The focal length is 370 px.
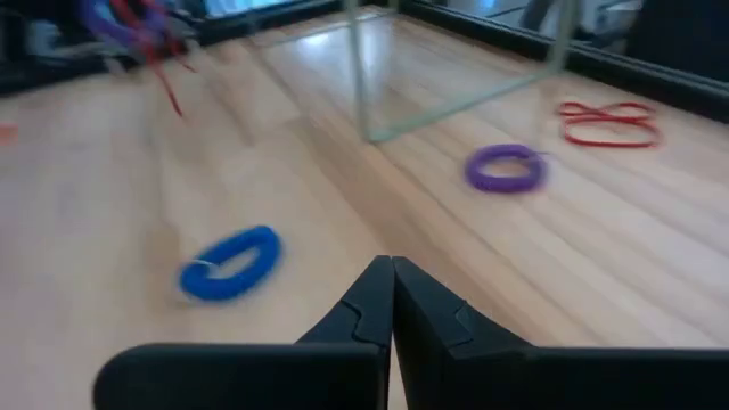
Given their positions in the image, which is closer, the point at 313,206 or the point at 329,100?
the point at 313,206

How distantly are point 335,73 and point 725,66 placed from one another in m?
2.09

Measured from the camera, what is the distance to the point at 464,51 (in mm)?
433

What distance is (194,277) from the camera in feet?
0.66

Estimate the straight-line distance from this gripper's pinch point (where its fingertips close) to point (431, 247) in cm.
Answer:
10.8

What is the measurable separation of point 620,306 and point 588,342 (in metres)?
0.03

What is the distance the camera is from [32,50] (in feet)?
1.60

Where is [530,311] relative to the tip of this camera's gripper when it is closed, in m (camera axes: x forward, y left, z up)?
(0.067, -0.071, -0.032)

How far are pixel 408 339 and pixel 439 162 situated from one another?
0.21 metres

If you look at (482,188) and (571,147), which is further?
(571,147)

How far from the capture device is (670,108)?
297 millimetres

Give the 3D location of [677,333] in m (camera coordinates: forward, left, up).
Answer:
(0.162, -0.140, -0.056)

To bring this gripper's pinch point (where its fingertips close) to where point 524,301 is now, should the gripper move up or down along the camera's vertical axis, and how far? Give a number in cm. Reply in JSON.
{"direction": "down", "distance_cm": 2.8}

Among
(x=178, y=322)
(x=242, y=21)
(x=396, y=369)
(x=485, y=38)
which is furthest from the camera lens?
(x=242, y=21)

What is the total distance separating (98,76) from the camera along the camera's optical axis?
19.80 inches

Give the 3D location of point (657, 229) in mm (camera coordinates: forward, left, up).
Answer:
(206, -167, -13)

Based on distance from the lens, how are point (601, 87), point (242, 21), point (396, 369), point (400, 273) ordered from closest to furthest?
point (400, 273)
point (396, 369)
point (601, 87)
point (242, 21)

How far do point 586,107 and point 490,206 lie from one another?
15.6cm

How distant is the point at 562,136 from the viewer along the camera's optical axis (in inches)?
11.19

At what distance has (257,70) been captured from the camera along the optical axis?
45.7cm

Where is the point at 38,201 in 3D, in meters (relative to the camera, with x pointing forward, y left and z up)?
(0.290, 0.256, 0.005)

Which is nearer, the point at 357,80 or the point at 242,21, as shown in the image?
the point at 357,80

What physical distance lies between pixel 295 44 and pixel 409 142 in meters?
0.31

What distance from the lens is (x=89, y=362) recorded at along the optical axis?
0.589ft

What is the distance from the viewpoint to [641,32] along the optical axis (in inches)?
73.65

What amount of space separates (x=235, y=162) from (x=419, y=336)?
10.43 inches

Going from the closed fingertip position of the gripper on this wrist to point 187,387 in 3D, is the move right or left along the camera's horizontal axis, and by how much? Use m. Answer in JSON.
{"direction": "left", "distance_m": 0.027}
